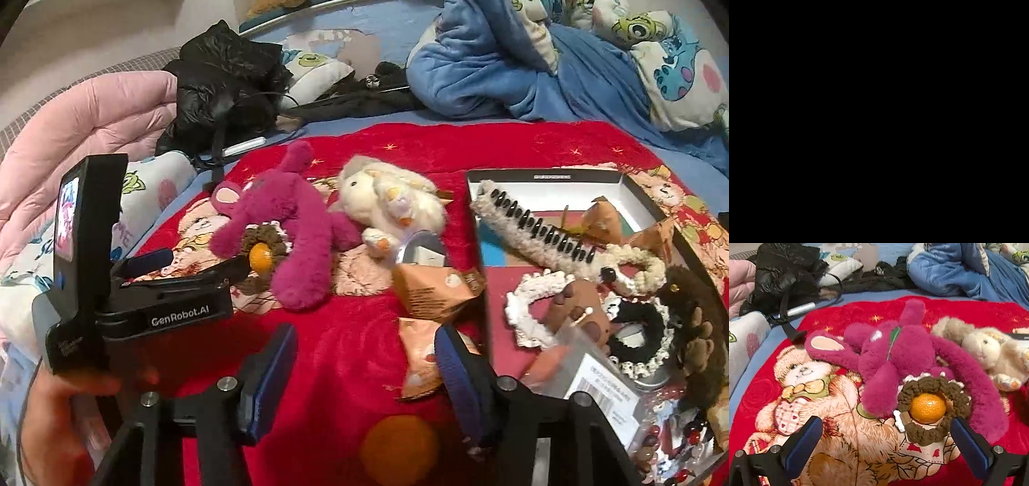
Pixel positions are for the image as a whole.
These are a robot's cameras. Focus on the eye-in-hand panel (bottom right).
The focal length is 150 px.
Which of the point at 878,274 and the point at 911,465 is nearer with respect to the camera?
the point at 911,465

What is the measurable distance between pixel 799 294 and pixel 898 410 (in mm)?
654

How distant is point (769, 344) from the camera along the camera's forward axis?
33.0 cm

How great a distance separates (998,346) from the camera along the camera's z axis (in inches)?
5.58

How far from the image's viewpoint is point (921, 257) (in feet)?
1.762

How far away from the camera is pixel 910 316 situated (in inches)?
7.30

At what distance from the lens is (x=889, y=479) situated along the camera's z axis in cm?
9.7

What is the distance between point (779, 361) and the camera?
246 millimetres

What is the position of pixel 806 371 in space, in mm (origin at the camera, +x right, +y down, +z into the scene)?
(-113, 9, 220)

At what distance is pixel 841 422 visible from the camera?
0.146 m

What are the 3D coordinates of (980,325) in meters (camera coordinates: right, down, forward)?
(0.259, -0.104, 0.317)

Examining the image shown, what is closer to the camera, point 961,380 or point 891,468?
point 891,468

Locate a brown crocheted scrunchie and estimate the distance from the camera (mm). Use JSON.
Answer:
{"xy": [931, 432], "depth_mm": 119}

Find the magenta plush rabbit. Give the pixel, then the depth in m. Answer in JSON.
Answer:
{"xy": [898, 356], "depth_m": 0.152}

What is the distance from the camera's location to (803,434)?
0.265ft

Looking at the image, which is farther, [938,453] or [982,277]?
[982,277]

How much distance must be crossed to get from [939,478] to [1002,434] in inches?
2.80

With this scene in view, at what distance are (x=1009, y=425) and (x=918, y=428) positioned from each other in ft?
0.391

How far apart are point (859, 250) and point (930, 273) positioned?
25.29 inches

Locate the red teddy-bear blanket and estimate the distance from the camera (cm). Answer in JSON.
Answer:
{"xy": [841, 450], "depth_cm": 12.1}
